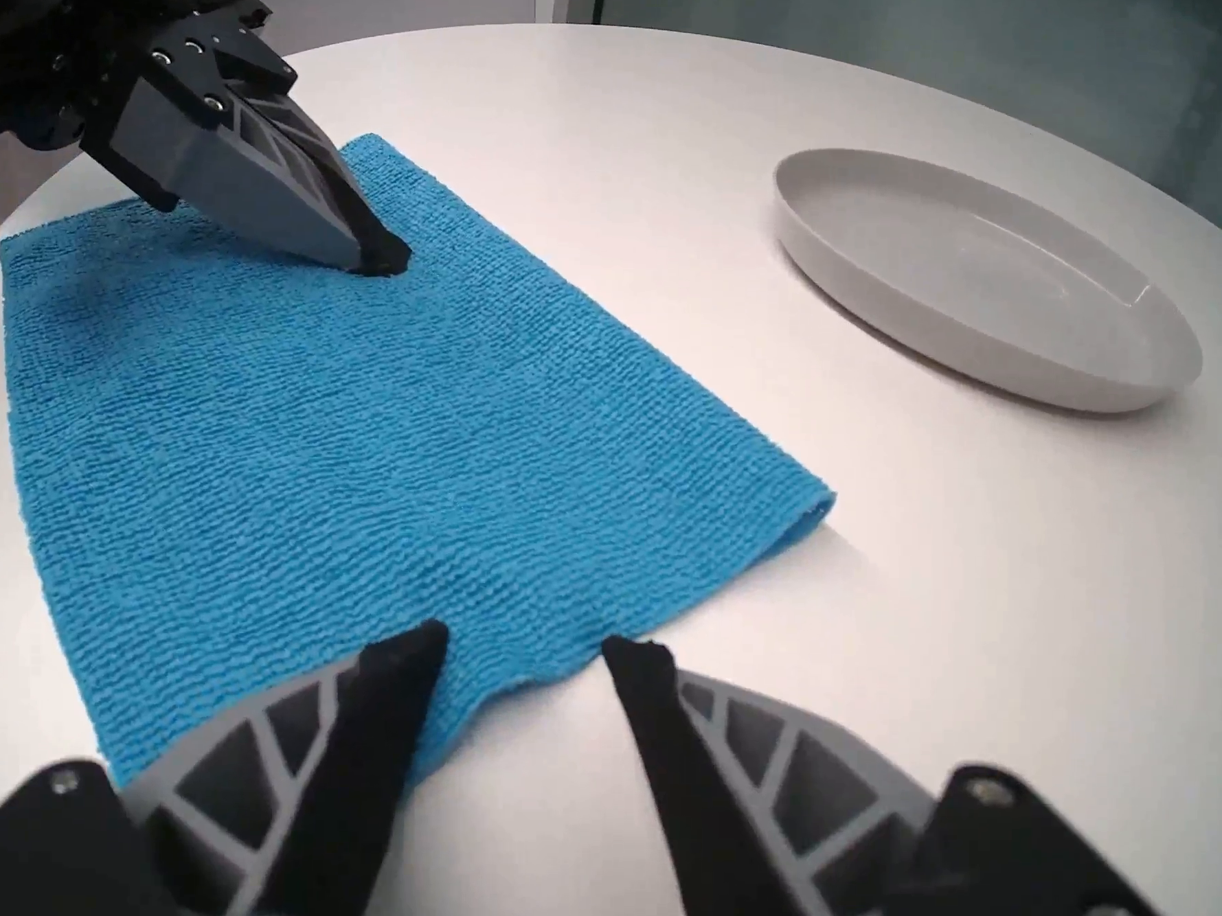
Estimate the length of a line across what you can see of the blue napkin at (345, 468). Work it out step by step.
Real span ~ 15.4 cm
Opposite edges: (33, 554), (687, 376)
Span in the image = sqrt((687 - 33)**2 + (554 - 376)**2) = 678 px
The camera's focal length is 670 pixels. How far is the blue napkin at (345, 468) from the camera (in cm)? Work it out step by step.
Depth = focal length * real span / span in the image = 670 * 15.4 / 678 = 15.2 cm
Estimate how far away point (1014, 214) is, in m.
0.296
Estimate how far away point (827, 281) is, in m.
0.226
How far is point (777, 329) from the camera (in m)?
0.215
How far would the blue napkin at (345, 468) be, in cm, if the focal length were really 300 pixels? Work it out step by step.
Depth = focal length * real span / span in the image = 300 * 15.4 / 678 = 6.8 cm
